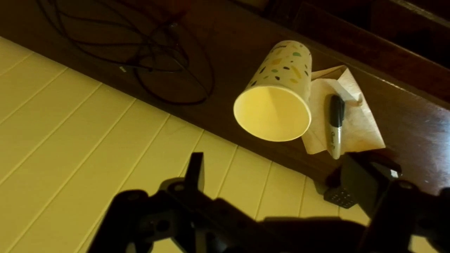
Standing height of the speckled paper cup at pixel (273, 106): 0.109 m
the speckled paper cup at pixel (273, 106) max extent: 0.121 m
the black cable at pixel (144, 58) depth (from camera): 0.452 m
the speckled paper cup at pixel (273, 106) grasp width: 0.076 m
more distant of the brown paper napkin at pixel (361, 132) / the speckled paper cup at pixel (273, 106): the brown paper napkin
